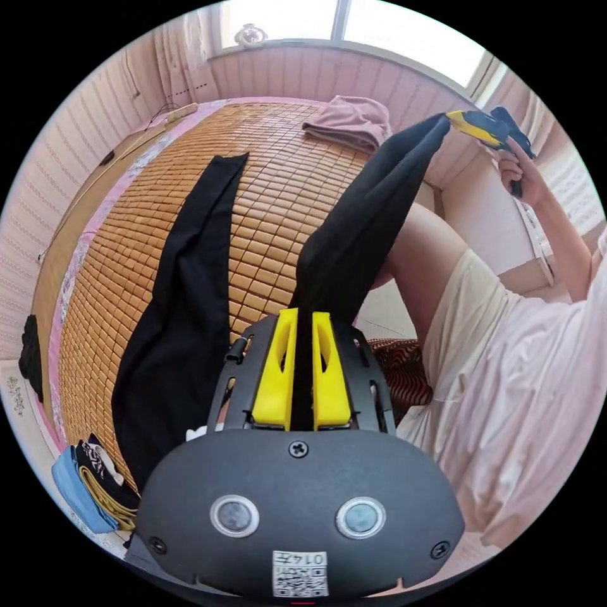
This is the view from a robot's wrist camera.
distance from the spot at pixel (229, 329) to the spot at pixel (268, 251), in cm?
17.1 centimeters
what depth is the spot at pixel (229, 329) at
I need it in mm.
296 millimeters
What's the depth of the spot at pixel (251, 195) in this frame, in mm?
377 millimeters
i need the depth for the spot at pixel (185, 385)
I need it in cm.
25.4 centimeters
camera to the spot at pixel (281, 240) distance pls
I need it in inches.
13.9 inches
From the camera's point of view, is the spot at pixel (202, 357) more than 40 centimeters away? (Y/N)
N
